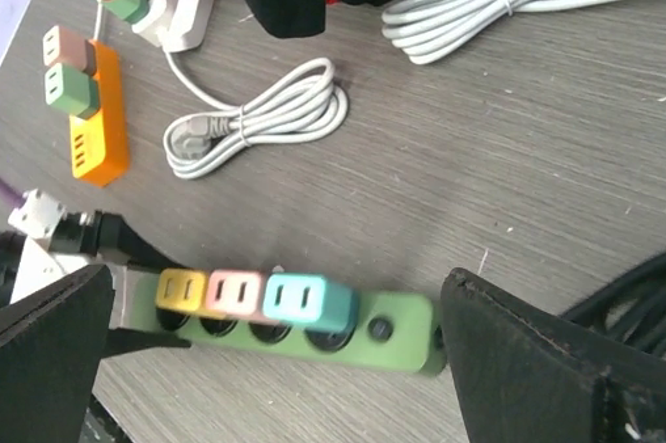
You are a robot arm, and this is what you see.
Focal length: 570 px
[request] Distance of the yellow plug at x=184, y=283 from the lens in mm? Digits only.
[reply] 377
[request] Can you confirm the yellow plug at x=184, y=283 lies to the right of the end effector? Yes or no?
[reply] No
